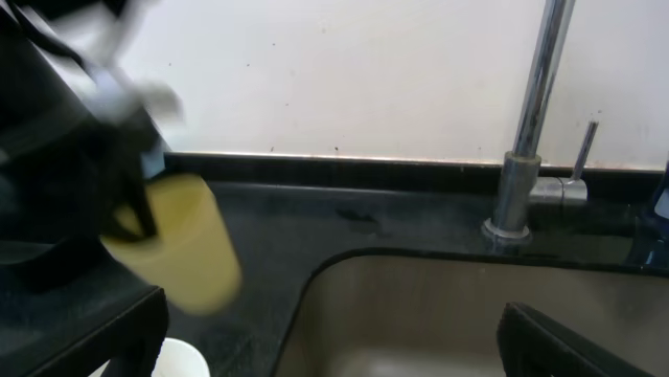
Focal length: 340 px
The faucet lies roughly 0.34 meters from the fingertips.
